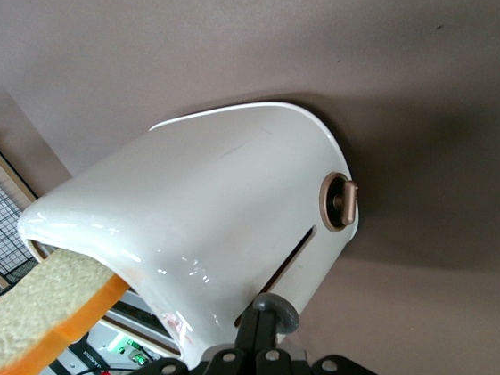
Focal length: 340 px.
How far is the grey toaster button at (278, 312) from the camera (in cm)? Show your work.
Real size: about 2.3 cm
Edge pixels: (259, 294), (295, 329)
Apparent size = sqrt((295 - 259)^2 + (329 - 294)^2) = 50 px
Distance = focal length * real size / apparent size = 340 * 2.3 / 50 = 15.6 cm
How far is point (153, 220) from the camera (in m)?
0.16
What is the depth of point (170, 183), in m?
0.18
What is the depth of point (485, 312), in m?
0.28
